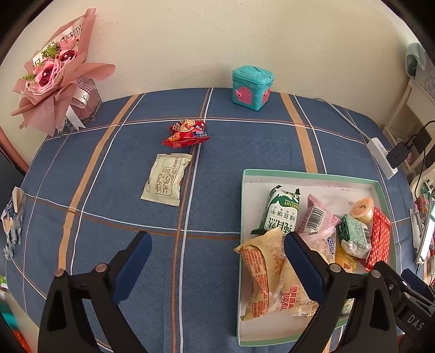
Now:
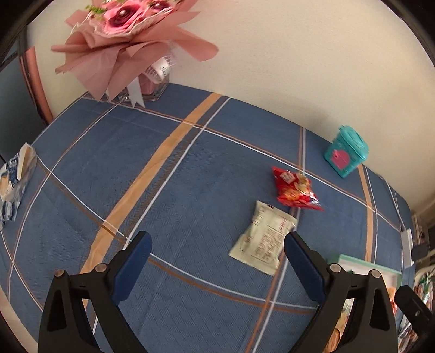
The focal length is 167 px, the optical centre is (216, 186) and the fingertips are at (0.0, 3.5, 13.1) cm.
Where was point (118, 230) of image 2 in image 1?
[76, 208]
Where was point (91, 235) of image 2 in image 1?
[63, 219]
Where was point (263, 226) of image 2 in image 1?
[158, 168]
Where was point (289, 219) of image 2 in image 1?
[182, 156]
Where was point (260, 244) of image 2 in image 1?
[157, 181]
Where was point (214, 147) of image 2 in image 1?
[129, 132]
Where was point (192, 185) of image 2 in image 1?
[115, 162]
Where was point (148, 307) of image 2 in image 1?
[96, 254]
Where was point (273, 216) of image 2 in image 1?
[166, 158]
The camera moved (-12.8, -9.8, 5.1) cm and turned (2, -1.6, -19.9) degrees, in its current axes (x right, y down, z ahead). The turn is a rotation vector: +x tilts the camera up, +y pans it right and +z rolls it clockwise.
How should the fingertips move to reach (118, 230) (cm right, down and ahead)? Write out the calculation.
Match in image 1: (76, 208)
Lens distortion: too large to triangulate
Depth ≈ 18.4 cm
Right of the camera ≈ -12.8 cm
Down from the camera ≈ 5.7 cm
Offset = (right, down, depth) − fingertips = (-12.8, 5.7, 18.4) − (0.0, 3.5, 13.1) = (-12.8, 2.2, 5.3) cm
If I closed now, would that point be between the fingertips? no
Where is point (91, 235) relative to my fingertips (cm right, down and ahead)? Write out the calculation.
Match in image 1: (63, 219)
Lens distortion: too large to triangulate
Depth ≈ 17.2 cm
Right of the camera ≈ -17.0 cm
Down from the camera ≈ 6.6 cm
Offset = (right, down, depth) − fingertips = (-17.0, 6.6, 17.2) − (0.0, 3.5, 13.1) = (-17.0, 3.1, 4.1) cm
If I closed now, would that point be between the fingertips? no
